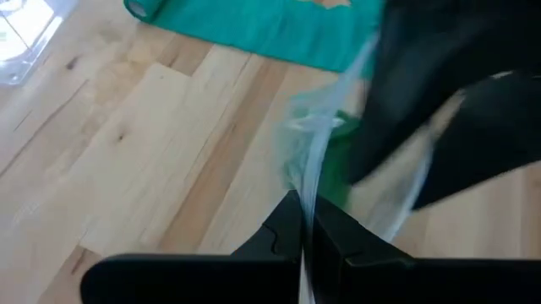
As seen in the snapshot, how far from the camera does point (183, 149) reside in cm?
25.1

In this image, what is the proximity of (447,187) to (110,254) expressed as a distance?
0.231 m

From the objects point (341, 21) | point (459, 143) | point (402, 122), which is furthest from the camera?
point (341, 21)

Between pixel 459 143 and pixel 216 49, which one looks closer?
pixel 459 143

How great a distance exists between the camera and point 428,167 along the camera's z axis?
4.79 inches

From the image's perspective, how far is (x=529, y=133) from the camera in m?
0.100

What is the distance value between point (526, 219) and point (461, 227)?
0.070 metres

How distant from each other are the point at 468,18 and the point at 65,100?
31.1 centimetres

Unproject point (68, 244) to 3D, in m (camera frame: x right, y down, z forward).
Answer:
(-0.159, 0.071, 0.211)

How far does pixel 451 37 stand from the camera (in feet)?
0.231

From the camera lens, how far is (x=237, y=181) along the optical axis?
0.803ft

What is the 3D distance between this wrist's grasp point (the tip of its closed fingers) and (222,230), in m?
0.136

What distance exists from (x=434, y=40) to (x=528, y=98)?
0.060 m

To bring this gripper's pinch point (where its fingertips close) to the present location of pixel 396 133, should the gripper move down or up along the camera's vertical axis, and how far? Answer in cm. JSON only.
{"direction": "up", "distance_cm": 2.6}

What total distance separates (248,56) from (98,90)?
15.6 centimetres

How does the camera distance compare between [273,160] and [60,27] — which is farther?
[60,27]

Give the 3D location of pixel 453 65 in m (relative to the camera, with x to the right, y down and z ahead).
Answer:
(0.051, -0.025, 0.076)

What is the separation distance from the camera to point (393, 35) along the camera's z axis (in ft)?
0.297

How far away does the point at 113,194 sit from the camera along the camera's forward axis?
229 mm

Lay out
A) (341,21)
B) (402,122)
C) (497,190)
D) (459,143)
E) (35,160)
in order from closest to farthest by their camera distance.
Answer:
(402,122)
(459,143)
(35,160)
(497,190)
(341,21)

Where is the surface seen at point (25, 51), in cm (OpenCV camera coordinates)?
(-24.8, -10.3, 27.3)

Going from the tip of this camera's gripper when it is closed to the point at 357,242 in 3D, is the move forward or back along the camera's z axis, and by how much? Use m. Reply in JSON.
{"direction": "back", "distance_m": 0.046}

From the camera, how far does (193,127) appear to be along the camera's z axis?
26.1 centimetres

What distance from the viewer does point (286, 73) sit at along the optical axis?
297mm

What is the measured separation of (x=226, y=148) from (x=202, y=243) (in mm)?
87

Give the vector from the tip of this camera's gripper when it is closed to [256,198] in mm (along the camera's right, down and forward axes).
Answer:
(-24, 20, 131)
